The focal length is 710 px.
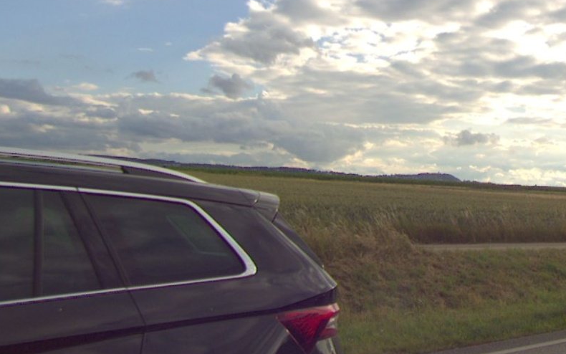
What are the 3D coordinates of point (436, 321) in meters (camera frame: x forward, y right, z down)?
(9.16, 2.04, 1.84)

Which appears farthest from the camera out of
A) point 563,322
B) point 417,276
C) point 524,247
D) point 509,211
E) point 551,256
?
point 509,211

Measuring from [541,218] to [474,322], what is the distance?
16.3m

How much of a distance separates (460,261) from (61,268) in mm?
12312

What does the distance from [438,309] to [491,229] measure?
31.9 ft

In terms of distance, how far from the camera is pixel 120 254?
250 cm

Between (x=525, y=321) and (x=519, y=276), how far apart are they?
5106 mm

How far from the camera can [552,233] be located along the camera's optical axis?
21.4 m

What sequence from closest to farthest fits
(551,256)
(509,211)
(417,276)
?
(417,276) < (551,256) < (509,211)

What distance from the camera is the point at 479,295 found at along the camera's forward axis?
37.9ft

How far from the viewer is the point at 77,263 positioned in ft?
8.22

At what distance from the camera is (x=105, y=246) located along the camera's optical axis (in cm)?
247

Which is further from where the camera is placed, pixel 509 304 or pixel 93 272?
pixel 509 304

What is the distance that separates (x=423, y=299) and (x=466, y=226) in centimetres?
925

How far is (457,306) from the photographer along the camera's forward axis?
458 inches

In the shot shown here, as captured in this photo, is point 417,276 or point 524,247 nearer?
point 417,276

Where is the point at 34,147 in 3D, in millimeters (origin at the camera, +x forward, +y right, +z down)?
(2558, -828, -93)

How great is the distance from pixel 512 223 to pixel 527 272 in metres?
7.21

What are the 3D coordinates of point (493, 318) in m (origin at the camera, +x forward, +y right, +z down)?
(9.17, 2.82, 1.82)

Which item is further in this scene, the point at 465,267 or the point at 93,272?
the point at 465,267

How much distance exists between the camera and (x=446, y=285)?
12492 millimetres

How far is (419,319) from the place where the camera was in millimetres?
9212

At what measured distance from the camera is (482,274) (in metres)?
13.3
